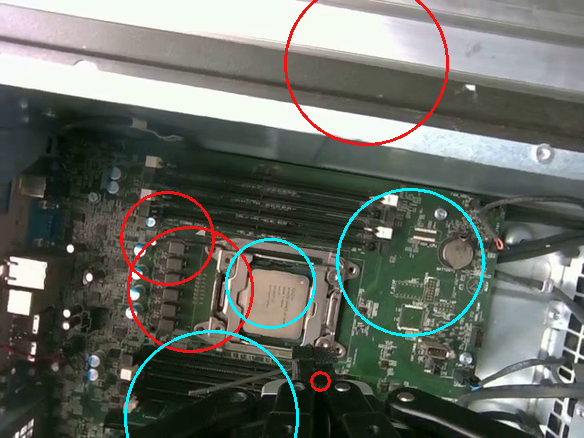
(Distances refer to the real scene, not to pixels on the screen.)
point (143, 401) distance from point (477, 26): 0.350 m
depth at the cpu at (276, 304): 0.238 m
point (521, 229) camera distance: 0.261 m
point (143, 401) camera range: 0.238 m
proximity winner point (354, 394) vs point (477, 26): Point (354, 394)
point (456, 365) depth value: 0.250 m
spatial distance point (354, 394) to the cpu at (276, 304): 0.133 m
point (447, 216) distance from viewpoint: 0.244 m
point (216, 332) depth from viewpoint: 0.239 m
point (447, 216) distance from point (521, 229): 0.065 m
